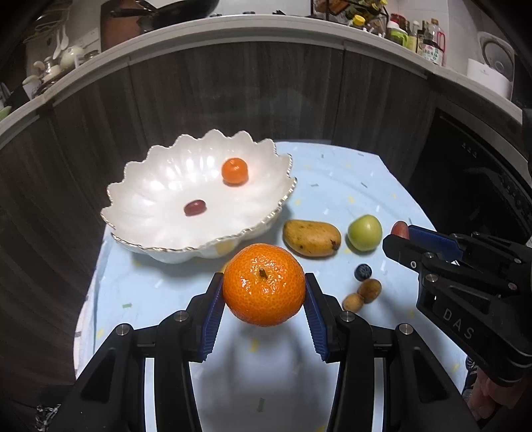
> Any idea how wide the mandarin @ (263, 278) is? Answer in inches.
Around 1.7 in across.
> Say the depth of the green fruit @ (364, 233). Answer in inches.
It's roughly 9.1 in from the lens.
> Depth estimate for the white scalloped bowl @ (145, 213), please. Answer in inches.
I'd say 11.3 in.
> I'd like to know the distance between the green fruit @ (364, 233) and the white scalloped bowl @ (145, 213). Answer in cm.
Looks like 31.9 cm.
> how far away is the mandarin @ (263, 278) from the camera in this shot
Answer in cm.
9.5 cm.
